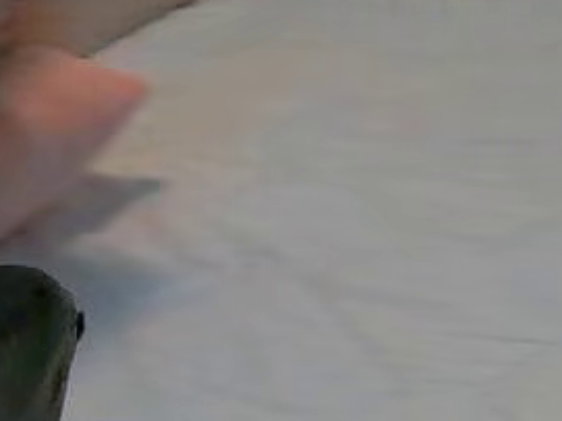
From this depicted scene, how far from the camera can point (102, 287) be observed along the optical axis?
1.527ft

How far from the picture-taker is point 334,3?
3.092 feet

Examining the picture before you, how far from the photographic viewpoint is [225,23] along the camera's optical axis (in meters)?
0.901

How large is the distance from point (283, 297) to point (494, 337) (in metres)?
0.112

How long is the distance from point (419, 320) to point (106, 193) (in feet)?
0.810

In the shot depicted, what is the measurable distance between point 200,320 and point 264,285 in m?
0.044

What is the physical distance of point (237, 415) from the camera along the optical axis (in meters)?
0.368

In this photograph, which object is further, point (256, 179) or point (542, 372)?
point (256, 179)

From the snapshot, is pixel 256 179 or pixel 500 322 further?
pixel 256 179

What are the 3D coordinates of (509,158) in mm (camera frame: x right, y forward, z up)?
(158, 579, 35)

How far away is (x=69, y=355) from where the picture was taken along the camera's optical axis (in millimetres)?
104

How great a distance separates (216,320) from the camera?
43.4cm

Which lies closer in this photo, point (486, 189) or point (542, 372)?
point (542, 372)

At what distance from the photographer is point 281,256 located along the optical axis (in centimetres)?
48.7

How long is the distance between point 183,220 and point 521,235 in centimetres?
20.6

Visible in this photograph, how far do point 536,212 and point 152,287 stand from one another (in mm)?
235

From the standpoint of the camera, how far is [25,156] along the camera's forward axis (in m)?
0.458

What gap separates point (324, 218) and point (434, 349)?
0.144 m

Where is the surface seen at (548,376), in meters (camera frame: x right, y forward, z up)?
(0.121, 0.376, -0.075)

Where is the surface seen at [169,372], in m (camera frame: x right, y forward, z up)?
(-0.053, 0.398, -0.077)

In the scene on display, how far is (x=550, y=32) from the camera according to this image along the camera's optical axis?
812 mm
